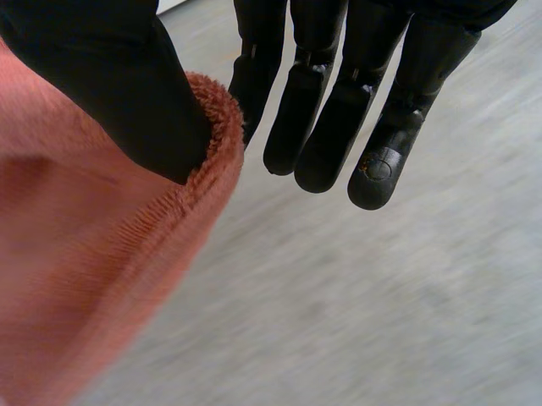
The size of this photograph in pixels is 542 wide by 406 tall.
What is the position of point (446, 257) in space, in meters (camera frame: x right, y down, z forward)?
(0.302, 0.097, 0.561)

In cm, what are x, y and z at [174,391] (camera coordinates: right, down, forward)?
(-14.4, 29.3, 50.8)

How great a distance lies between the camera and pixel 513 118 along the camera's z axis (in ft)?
2.16

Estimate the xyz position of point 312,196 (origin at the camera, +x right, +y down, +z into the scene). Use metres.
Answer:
(0.083, -0.007, 0.620)

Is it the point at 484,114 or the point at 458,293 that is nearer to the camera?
the point at 458,293

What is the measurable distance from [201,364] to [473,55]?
0.83m

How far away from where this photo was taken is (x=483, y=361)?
497 millimetres

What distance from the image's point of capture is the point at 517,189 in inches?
23.60

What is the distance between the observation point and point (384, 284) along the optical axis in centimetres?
55.0

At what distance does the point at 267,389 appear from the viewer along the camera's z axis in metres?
0.50

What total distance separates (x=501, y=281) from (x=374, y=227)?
0.712 ft

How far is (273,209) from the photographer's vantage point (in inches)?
24.20

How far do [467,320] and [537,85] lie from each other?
1.710 ft

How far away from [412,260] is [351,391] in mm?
230

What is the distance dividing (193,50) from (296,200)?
0.45 metres

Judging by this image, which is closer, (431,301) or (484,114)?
(431,301)

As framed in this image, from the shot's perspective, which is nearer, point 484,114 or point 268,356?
point 268,356

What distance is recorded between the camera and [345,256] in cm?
57.2

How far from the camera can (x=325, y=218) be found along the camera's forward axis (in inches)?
23.69

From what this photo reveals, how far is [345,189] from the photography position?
0.62 meters

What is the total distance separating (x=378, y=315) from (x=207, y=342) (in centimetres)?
27.7
